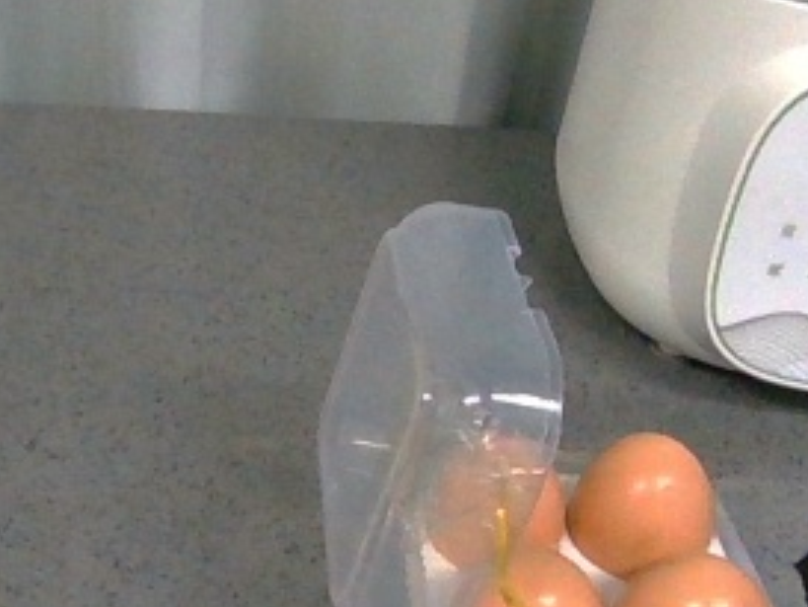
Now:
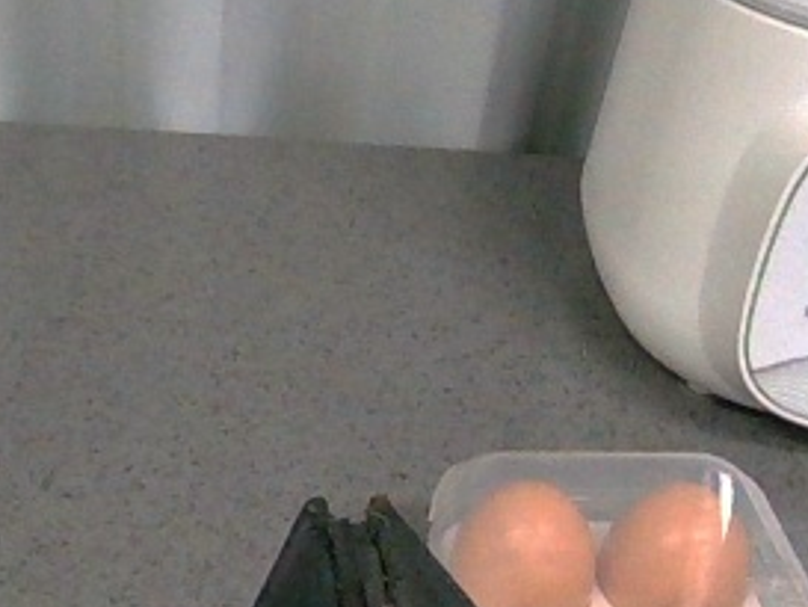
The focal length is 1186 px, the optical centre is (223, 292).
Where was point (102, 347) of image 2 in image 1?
[86, 317]
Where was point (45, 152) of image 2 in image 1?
[30, 131]
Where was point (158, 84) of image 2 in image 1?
[140, 63]
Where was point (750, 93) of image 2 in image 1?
[714, 57]
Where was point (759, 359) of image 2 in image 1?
[725, 318]
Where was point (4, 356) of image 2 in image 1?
out of view
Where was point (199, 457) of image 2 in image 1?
[182, 419]
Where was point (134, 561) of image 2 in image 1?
[118, 517]
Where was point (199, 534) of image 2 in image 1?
[182, 492]
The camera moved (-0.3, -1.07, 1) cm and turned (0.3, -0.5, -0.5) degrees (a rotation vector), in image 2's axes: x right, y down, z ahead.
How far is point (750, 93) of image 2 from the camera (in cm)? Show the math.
In image 1: (714, 57)
Lens distortion: small
With the camera's turn undone = (714, 57) rotated by (-0.3, 0.5, 0.5) degrees = (728, 67)
Parallax in y = 67 - 93 = -26 px
Pixels from centre = 67 - 292 = -225 px
Depth = (focal length * move down - pixels from centre * move ahead) / parallax = (1186 * (-1.07) - (-225) * 1) / (-26) = (-1269.02 - (-225)) / (-26) = -1044.02 / (-26) = 40.2 cm
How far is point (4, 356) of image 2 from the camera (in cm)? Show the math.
In image 1: out of view, so can't triangulate
Depth by eye ≈ 48.7 cm
